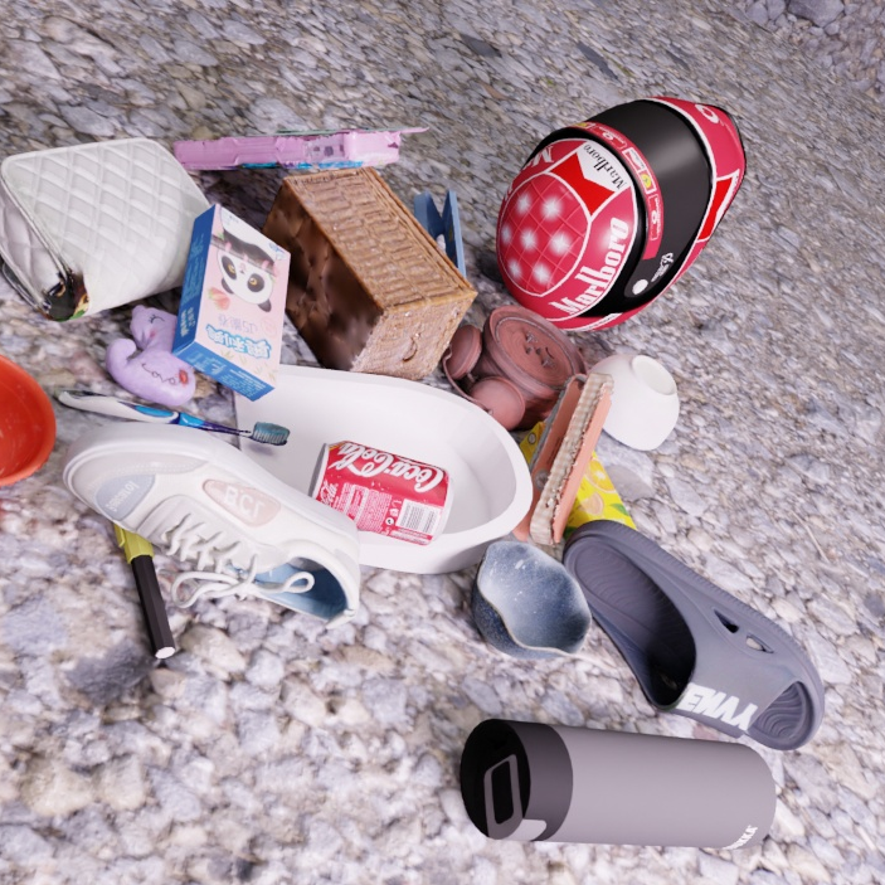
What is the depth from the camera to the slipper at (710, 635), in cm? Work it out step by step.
Edges: (562, 558), (817, 728)
Actual size parallel to the image plane ≈ 26.2 cm
Apparent size = √((817 - 562)² + (728 - 558)²) = 306 px
Focal length ≈ 1160 px
Distance from the camera = focal length · actual size / apparent size = 1160 · 26.2 / 306 = 99.3 cm
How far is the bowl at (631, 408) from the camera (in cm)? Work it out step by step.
Edges: (635, 354), (635, 449)
Actual size parallel to the image plane ≈ 10.4 cm
Apparent size = 449 - 354 = 95 px
Distance from the camera = focal length · actual size / apparent size = 1160 · 10.4 / 95 = 127.0 cm
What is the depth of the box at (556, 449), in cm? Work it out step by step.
Edges: (594, 372), (531, 543)
Actual size parallel to the image plane ≈ 17.0 cm
Apparent size = √((594 - 531)² + (543 - 372)²) = 182 px
Distance from the camera = focal length · actual size / apparent size = 1160 · 17.0 / 182 = 108.4 cm
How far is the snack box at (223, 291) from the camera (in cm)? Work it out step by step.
Edges: (247, 223), (219, 382)
Actual size parallel to the image plane ≈ 13.7 cm
Apparent size = √((247 - 219)² + (382 - 223)²) = 161 px
Distance from the camera = focal length · actual size / apparent size = 1160 · 13.7 / 161 = 98.7 cm
